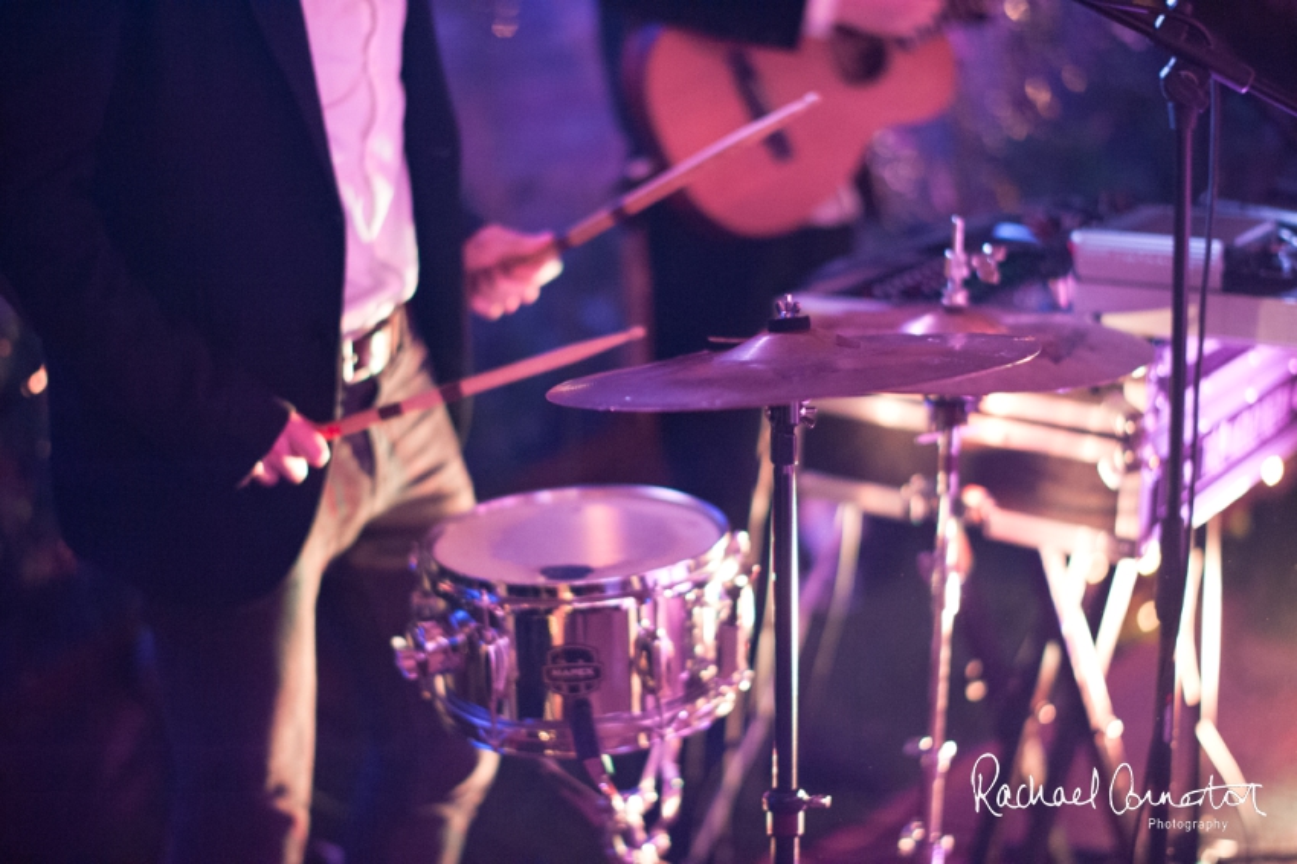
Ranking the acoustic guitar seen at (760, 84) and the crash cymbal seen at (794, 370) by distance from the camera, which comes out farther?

The acoustic guitar.

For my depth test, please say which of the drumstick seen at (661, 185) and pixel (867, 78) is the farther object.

Pixel (867, 78).

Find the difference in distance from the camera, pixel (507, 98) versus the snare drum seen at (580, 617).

118 cm.

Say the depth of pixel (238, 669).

132 cm.

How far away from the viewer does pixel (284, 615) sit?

134 cm.

